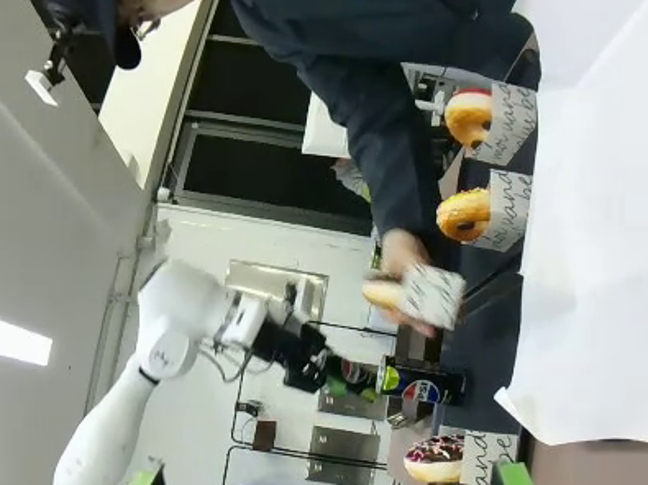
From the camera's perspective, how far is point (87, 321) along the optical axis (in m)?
3.877

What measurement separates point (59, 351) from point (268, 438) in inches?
74.49

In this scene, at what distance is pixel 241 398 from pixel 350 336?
102.7cm

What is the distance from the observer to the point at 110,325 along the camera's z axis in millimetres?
4221

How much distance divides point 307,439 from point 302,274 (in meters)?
1.366

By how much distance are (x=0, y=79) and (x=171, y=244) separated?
235.4 centimetres

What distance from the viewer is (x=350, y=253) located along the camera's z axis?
4845mm

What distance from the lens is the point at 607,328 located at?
1.254ft

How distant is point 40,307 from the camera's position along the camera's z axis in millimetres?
3252

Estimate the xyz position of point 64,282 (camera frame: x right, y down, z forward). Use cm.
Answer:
(-164.4, 22.8, 352.3)

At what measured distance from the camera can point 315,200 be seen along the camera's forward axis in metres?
4.816

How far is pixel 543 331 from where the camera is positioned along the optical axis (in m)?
0.450

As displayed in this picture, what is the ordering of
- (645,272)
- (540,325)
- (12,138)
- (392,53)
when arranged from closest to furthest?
(645,272)
(540,325)
(392,53)
(12,138)

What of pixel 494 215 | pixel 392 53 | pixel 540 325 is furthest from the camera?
pixel 392 53

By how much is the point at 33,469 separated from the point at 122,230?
1.840m

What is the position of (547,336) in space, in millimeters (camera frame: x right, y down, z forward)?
(177, 72, 444)

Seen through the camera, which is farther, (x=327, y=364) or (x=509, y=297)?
(x=327, y=364)

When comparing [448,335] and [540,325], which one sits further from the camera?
[448,335]

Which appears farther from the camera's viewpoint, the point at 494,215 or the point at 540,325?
the point at 494,215

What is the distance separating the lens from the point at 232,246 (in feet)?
15.673

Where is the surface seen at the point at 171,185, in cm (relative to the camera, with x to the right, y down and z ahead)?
(-124.5, -47.9, 476.2)

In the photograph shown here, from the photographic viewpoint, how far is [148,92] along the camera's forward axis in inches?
169.70

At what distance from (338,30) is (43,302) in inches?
121.74
